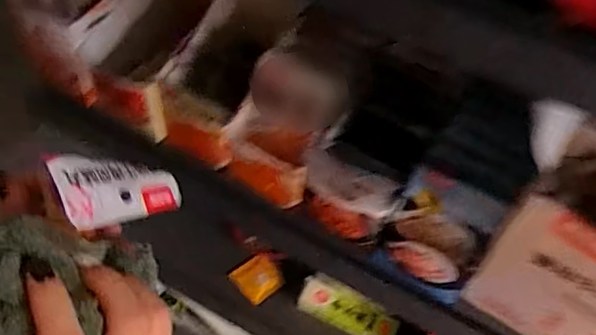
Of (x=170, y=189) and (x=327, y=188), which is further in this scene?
(x=327, y=188)

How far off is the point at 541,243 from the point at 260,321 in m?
0.475

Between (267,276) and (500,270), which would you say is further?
(267,276)

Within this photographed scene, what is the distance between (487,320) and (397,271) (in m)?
0.093

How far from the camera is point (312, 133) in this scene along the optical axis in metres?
0.518

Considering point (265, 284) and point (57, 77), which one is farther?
point (265, 284)

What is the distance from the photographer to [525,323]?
491 mm

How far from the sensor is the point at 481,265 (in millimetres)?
479

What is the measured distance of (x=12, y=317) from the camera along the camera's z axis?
24.2 centimetres

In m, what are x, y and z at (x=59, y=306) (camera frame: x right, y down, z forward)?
(-0.107, 0.062, 0.246)

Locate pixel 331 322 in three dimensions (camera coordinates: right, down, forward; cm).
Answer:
(4.8, 22.1, 77.9)

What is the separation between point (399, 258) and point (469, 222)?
0.077 m

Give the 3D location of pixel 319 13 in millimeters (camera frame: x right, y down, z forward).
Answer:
(21, -155, 554)

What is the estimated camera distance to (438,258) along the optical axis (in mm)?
490

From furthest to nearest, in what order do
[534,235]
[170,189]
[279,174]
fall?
[279,174]
[534,235]
[170,189]

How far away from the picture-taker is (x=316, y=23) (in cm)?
55.7

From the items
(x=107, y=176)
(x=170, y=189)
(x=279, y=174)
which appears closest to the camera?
(x=107, y=176)

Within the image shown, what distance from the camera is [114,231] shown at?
0.310 m

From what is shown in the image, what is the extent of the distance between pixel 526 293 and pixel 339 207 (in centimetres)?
17.6

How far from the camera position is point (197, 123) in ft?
1.768

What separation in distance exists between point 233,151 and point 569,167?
31.3cm

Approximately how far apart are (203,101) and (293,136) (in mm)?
94

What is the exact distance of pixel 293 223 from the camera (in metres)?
0.570
